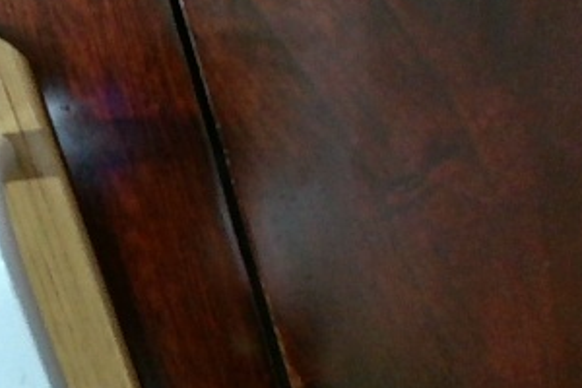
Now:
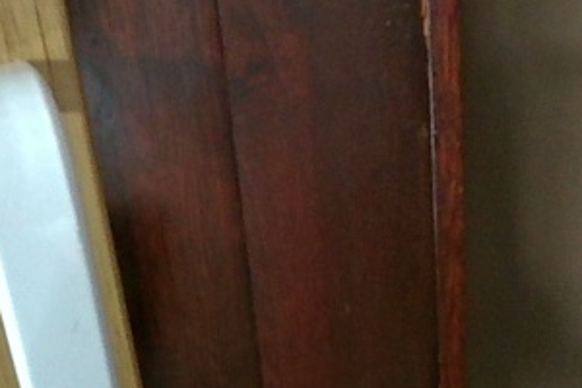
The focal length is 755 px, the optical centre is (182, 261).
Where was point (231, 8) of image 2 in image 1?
[391, 61]
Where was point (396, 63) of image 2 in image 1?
out of view
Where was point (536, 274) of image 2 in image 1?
out of view
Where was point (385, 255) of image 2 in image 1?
out of view
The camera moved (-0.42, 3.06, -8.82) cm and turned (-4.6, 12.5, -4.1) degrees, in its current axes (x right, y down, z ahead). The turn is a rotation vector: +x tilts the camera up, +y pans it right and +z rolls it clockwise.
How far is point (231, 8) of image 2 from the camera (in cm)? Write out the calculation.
In image 1: (391, 61)
Lens distortion: small
Without the rotation = (391, 61) rotated by (4.6, -12.5, 4.1) degrees = (240, 13)
Disparity in x = 240 - 231 = 9 px, too small to triangulate
Depth ≈ 22.7 cm
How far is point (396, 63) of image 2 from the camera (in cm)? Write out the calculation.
In image 1: out of view, so can't triangulate
Depth ≈ 24.6 cm
